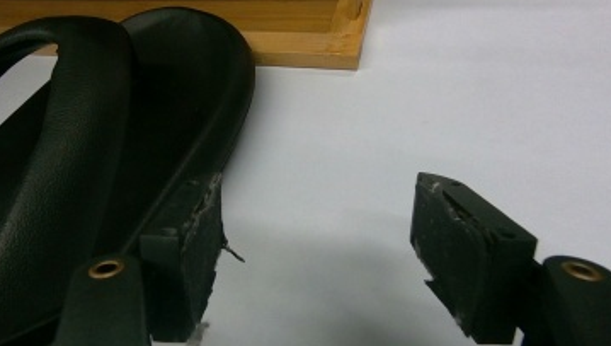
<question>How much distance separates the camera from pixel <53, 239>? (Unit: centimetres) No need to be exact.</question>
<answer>10</answer>
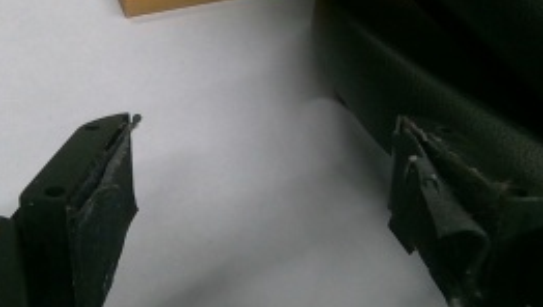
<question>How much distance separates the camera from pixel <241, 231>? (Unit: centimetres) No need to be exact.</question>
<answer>14</answer>
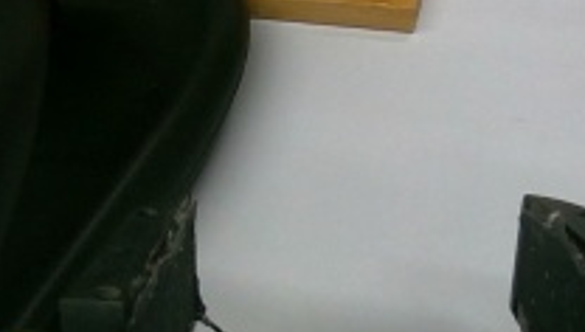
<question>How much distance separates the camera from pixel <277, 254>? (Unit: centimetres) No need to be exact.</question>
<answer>16</answer>
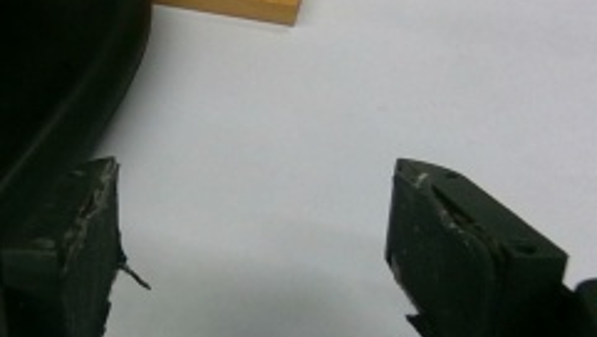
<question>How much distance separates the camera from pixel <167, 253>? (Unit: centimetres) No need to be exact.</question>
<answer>14</answer>
